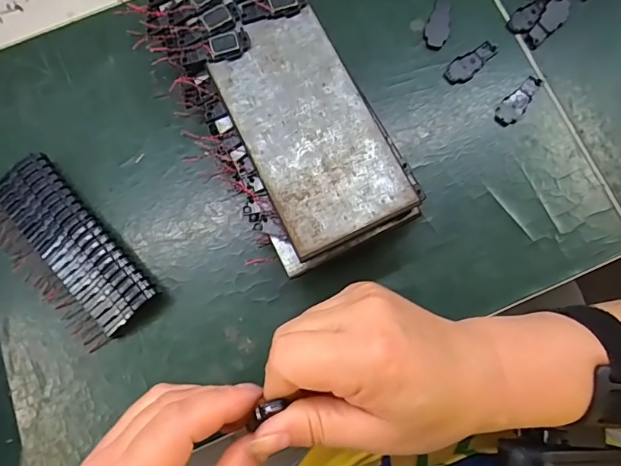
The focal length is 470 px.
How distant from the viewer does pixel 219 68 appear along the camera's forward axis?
0.888 ft

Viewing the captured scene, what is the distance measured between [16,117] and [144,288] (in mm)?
156

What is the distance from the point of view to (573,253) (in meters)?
0.283

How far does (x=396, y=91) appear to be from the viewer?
0.313 metres

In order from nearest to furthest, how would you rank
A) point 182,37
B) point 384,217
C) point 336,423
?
1. point 336,423
2. point 384,217
3. point 182,37

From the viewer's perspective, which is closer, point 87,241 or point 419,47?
point 87,241

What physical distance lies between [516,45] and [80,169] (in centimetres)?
30.1

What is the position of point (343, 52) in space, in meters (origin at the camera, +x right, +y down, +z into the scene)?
(0.023, -0.122, 0.320)

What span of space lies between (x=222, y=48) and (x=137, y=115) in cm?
8.6

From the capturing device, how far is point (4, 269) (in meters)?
0.298

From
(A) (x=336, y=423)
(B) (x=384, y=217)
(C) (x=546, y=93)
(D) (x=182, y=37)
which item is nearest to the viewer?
(A) (x=336, y=423)

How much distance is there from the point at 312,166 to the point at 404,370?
0.119m

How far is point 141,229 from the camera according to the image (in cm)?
30.1

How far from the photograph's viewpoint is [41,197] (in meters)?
0.293

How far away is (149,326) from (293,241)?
0.110 m

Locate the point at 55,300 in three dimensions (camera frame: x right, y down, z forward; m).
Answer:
(-0.153, 0.041, 0.290)

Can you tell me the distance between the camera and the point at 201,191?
304 mm

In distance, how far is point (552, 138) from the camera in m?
0.295

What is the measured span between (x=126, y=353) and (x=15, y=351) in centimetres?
6.8

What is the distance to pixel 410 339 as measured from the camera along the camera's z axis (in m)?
0.194

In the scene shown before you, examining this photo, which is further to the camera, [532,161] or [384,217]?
[532,161]

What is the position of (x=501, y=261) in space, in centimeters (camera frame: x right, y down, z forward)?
(11.8, 1.7, 28.5)

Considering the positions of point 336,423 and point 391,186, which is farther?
point 391,186
